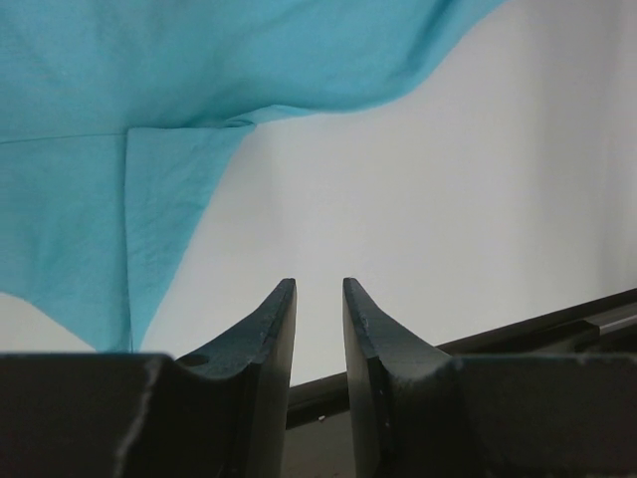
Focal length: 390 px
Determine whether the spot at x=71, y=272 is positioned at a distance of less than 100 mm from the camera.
No.
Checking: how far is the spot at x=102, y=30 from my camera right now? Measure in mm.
It's about 226 mm away.
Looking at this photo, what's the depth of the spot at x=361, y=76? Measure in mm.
The spot at x=361, y=76 sits about 276 mm away.
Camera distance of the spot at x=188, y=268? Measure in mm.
272 mm from the camera.
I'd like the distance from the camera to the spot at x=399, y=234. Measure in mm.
It's 316 mm away.
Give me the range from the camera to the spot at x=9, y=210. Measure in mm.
About 232 mm.
